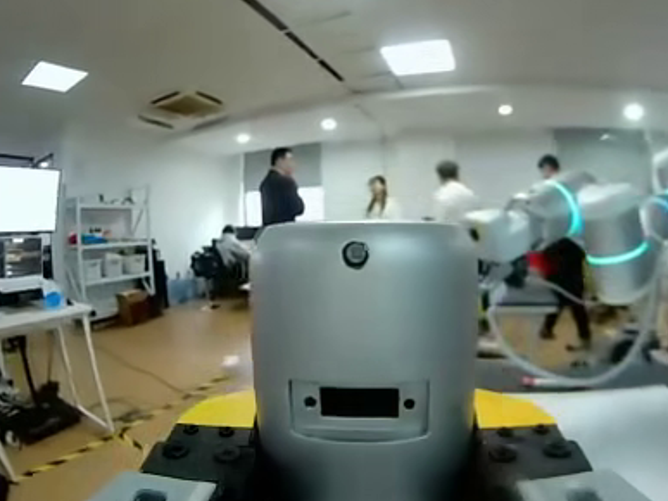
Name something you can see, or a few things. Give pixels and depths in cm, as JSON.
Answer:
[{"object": "probe", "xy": [365, 379], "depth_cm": 7.0}]

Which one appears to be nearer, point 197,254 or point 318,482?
point 318,482

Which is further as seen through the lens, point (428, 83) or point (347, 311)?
point (428, 83)

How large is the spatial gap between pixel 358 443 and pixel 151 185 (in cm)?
543.7

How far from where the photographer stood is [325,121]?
4677mm

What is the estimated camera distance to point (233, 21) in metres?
2.29

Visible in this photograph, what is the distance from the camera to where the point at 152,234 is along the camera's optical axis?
4.78m

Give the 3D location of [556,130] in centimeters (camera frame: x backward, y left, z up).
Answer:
(-427.7, -311.7, 169.6)

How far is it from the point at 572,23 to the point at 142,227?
17.942ft

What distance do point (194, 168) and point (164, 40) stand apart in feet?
10.02

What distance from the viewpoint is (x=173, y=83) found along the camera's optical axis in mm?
3254

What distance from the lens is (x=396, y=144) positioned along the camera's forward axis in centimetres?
509.8

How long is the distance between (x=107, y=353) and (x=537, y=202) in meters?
3.59

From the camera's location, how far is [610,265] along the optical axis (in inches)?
16.47

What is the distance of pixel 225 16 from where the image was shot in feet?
7.21

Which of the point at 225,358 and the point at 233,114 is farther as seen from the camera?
the point at 233,114

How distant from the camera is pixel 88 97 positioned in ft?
10.22

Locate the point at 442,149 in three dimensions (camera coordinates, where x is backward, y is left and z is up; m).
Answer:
(-4.887, -1.526, 1.434)
